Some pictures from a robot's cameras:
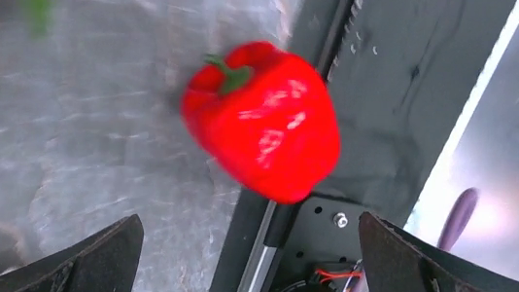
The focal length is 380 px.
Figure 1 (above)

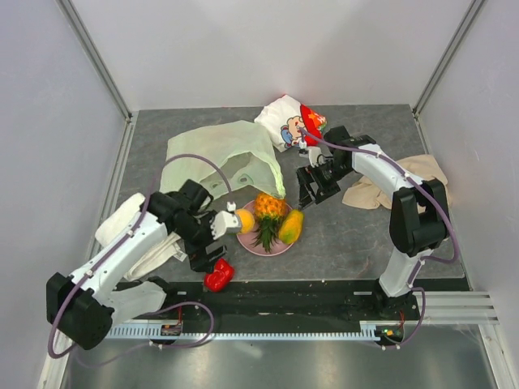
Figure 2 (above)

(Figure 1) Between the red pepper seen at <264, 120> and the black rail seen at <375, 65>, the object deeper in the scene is the black rail.
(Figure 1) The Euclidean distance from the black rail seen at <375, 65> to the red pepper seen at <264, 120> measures 11.7 centimeters.
